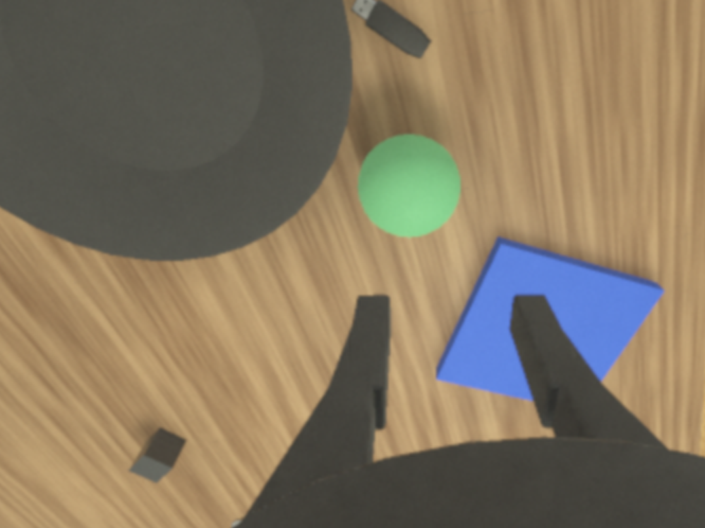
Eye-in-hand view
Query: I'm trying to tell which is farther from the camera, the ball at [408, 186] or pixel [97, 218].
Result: Pixel [97, 218] is farther.
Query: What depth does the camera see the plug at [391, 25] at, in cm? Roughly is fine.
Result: I'd say 15 cm.
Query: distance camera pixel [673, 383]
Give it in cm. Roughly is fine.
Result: The camera is 24 cm from pixel [673, 383].
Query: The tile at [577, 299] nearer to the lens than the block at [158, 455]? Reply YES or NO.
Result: YES
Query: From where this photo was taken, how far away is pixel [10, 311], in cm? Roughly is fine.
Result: The depth is 26 cm.
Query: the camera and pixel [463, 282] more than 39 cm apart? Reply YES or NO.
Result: NO
